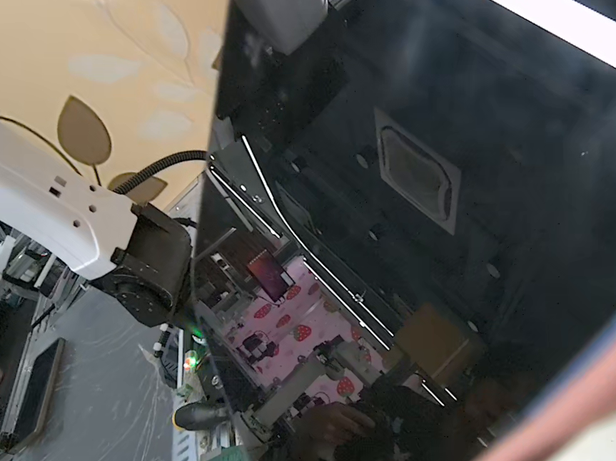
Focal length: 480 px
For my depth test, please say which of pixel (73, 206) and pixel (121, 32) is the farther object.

pixel (121, 32)

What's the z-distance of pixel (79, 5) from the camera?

approximately 24.9in

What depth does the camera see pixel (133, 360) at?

approximately 24.8in

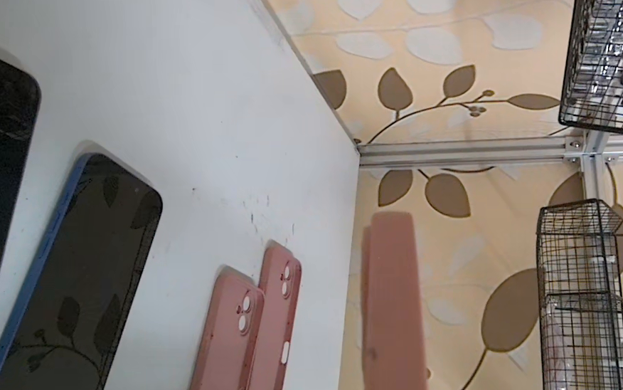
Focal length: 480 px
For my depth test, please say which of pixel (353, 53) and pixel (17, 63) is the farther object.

pixel (353, 53)

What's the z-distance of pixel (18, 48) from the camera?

approximately 11.4in

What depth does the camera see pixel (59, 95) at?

approximately 12.3in

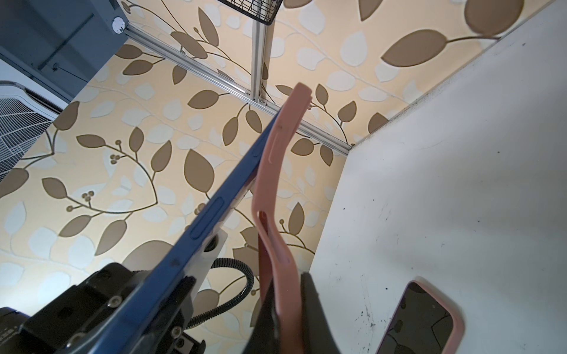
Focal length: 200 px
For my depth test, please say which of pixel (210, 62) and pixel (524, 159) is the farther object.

pixel (210, 62)

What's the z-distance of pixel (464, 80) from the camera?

approximately 13.8in

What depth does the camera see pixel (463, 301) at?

approximately 8.3in

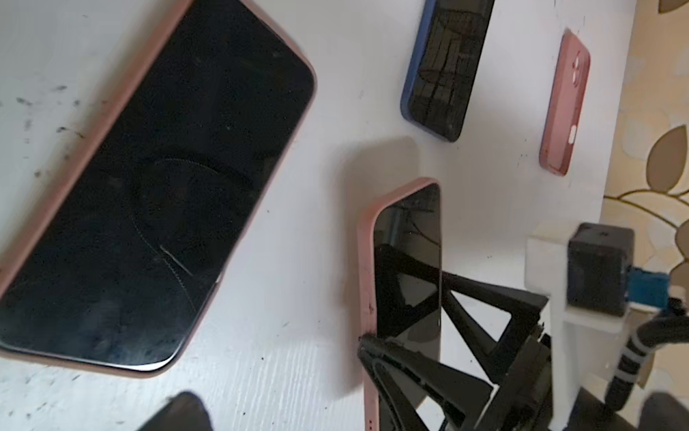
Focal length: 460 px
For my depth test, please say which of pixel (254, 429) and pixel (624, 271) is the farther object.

pixel (254, 429)

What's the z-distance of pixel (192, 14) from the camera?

approximately 7.5in

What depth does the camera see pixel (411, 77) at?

approximately 11.8in

